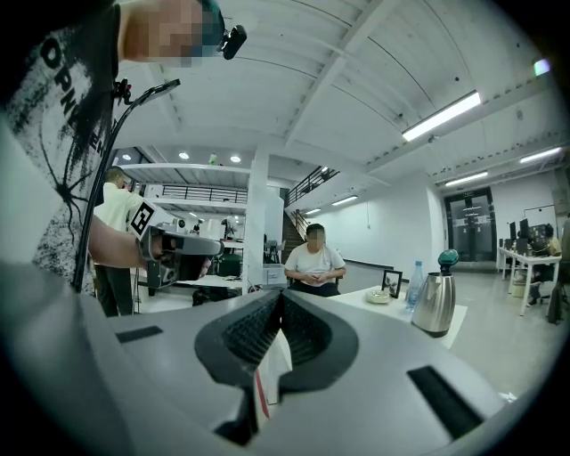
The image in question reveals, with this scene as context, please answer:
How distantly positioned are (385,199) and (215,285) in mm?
4571

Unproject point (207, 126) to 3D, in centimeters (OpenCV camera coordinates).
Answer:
(-129.9, -168.9, 182.8)

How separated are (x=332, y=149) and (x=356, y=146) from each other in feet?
1.578

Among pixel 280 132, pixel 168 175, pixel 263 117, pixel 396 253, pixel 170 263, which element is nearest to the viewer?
pixel 170 263

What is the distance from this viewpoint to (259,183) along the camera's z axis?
198.2 cm

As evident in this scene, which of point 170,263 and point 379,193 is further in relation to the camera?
point 379,193

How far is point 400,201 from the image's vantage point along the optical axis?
2.965m

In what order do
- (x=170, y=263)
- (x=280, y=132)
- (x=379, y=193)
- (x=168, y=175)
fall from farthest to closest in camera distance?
(x=379, y=193)
(x=280, y=132)
(x=168, y=175)
(x=170, y=263)

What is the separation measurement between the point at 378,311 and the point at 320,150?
274.8cm

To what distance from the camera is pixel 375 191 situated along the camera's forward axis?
148.34 inches

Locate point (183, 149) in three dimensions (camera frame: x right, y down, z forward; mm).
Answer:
(-4552, -3466, 4827)

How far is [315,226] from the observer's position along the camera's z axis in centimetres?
140.1

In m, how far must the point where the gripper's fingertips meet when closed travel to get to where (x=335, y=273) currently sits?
1.467

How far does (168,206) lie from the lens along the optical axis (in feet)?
4.520

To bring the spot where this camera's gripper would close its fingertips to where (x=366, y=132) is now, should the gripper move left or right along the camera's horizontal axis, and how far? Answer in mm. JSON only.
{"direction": "right", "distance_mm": 1425}

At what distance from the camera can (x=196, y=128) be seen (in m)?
1.807

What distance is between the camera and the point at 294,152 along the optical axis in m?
2.273

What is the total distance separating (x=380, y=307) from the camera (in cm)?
49.6

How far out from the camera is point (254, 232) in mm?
1870

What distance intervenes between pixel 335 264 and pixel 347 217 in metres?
4.079

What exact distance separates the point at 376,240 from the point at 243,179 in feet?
13.447

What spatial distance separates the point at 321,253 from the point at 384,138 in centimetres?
237.3

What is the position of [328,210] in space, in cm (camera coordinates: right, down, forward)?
(211.1, -67.3, 613.7)

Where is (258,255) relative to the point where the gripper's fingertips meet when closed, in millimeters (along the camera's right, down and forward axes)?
(-340, 373, 1734)

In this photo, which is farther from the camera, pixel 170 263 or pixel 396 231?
pixel 396 231

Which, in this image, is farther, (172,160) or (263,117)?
(172,160)

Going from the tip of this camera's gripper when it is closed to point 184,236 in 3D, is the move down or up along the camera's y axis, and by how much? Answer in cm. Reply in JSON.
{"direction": "up", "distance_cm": 3.4}
